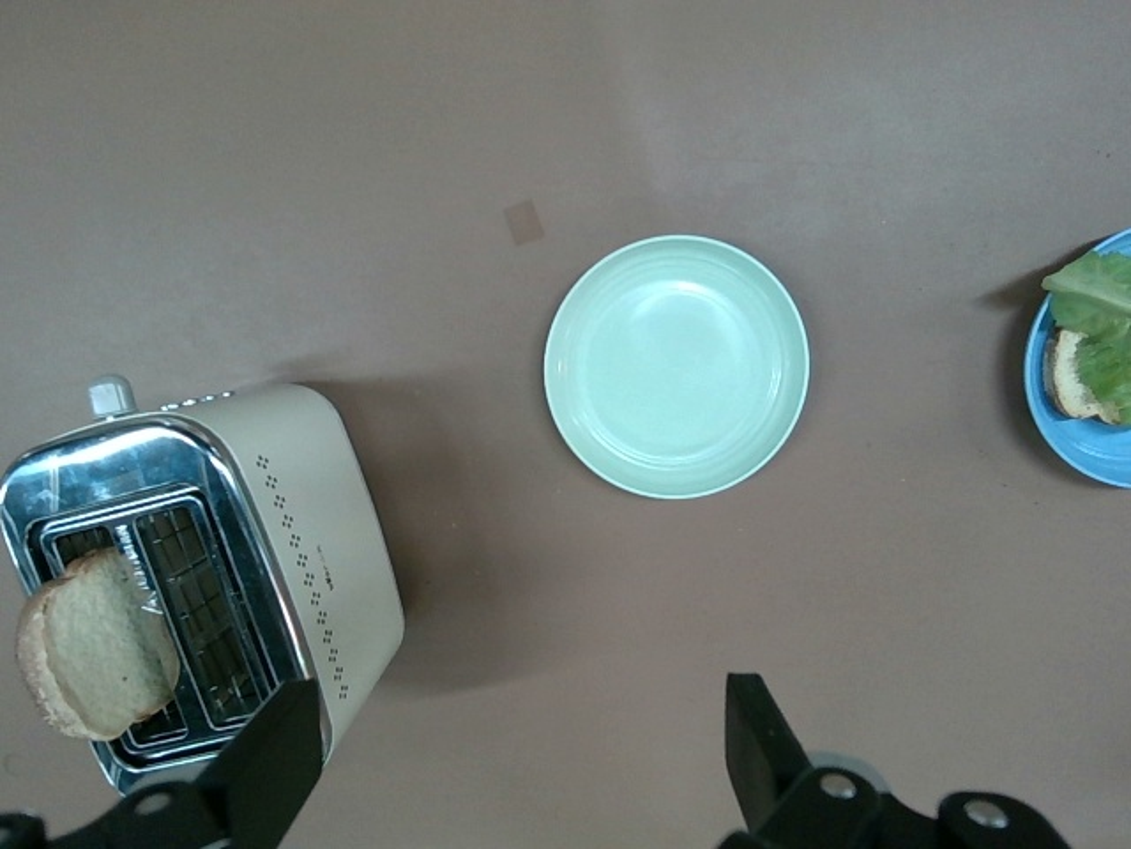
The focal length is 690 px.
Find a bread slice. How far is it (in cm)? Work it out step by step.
Position in the image: (92, 646)
Edges: (49, 582), (141, 723)
Span in the image = √((141 − 49)² + (723 − 582)²) = 168 px
True span ≈ 10.0 cm
Depth = focal length × true span ÷ span in the image = 690 × 10.0 ÷ 168 = 41.1 cm
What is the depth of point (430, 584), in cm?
58.4
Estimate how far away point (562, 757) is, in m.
0.607
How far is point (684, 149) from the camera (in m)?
0.512
